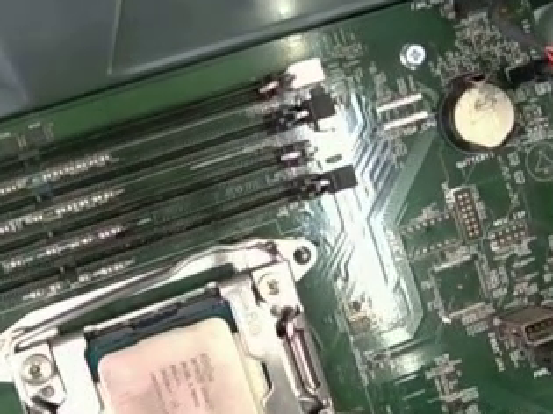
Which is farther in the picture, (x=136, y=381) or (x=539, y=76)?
(x=539, y=76)

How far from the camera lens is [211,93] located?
20.0 centimetres

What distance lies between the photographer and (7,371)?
185mm

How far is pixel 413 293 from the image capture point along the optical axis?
0.22 m

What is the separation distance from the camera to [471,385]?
22.4cm

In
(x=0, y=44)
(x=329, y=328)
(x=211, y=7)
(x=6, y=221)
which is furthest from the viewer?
(x=329, y=328)

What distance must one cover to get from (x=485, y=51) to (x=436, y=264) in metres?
0.07

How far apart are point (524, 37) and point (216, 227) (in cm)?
11.2

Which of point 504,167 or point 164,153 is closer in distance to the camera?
point 164,153

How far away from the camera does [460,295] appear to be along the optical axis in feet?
0.73

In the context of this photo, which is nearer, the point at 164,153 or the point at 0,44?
the point at 0,44

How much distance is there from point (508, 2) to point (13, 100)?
154 mm

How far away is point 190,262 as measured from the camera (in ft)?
0.65

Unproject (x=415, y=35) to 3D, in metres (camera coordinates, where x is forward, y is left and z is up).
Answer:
(0.219, -0.042, 0.052)

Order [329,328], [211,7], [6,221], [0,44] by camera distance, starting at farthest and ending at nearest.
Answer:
[329,328]
[6,221]
[211,7]
[0,44]

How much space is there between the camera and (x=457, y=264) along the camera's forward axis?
0.22 meters

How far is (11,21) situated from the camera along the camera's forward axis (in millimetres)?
109

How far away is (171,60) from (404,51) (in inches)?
2.91

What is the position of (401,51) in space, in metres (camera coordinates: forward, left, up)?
(0.217, -0.037, 0.047)

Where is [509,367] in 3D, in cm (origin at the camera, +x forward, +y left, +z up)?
(22.8, -7.2, -5.0)

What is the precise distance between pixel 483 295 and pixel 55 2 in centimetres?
16.5

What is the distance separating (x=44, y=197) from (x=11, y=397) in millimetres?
57

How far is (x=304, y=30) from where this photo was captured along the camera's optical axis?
20.7 cm
